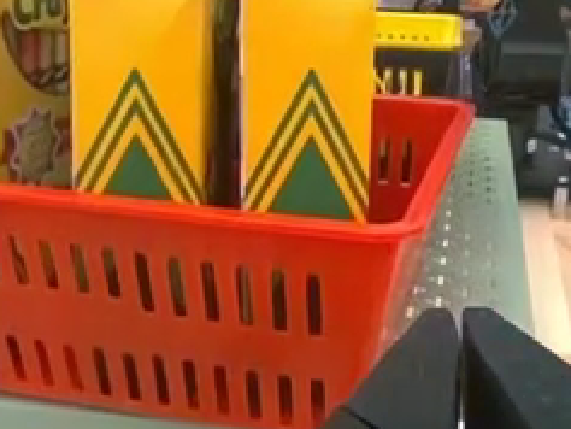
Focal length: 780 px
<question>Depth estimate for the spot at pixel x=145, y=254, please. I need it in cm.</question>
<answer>Roughly 16.1 centimeters.</answer>
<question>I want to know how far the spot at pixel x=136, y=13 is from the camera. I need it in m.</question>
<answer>About 0.155 meters.</answer>
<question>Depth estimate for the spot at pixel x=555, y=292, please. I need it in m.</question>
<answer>That's 0.550 meters.</answer>
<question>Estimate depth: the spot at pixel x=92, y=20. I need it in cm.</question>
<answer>Depth: 15.7 centimeters.</answer>
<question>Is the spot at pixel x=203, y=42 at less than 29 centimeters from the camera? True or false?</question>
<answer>True</answer>
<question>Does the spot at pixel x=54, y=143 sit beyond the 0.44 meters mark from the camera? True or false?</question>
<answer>False</answer>
